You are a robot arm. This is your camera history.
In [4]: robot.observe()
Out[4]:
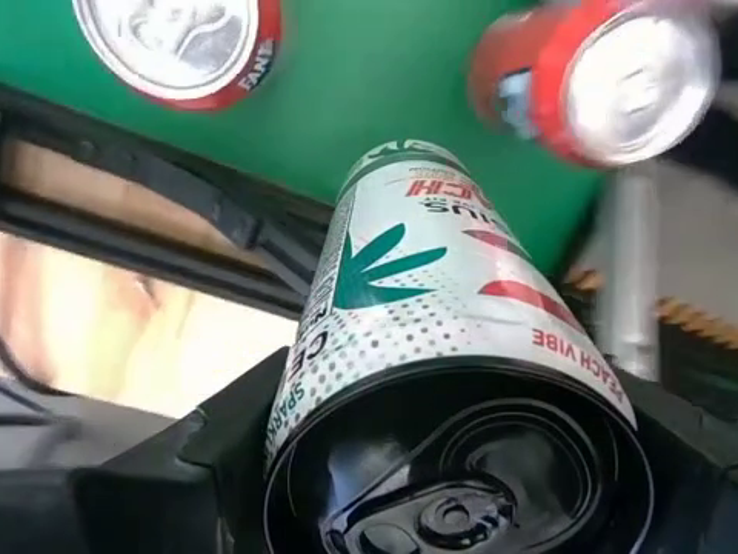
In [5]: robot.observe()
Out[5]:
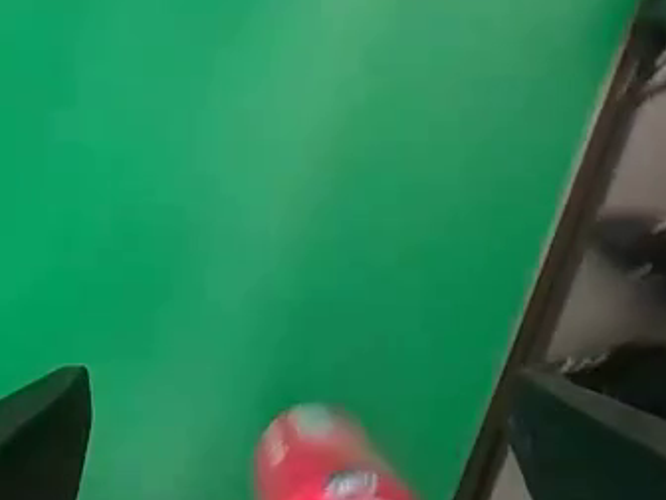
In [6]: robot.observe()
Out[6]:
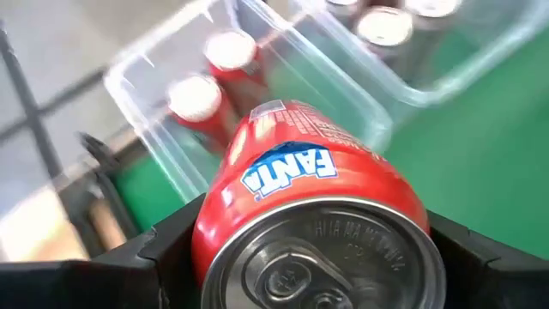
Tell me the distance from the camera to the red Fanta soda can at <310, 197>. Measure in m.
approximately 0.060m
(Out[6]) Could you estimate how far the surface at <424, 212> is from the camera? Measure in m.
approximately 0.070m
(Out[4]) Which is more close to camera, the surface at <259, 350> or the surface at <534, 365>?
the surface at <534, 365>
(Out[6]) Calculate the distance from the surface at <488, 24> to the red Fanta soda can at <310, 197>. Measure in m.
approximately 0.554m
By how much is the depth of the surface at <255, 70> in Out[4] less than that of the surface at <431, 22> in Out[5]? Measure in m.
0.185m
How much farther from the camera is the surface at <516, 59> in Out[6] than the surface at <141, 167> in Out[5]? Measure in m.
0.097m
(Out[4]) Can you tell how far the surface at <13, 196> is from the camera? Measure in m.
approximately 0.289m
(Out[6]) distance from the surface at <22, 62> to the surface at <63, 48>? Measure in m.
approximately 0.237m
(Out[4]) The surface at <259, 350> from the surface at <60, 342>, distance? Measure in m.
approximately 0.131m
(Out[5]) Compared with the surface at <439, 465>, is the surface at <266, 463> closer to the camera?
yes
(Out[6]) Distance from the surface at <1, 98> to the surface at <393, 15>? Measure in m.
approximately 2.056m
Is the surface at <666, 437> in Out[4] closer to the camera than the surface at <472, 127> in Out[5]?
yes
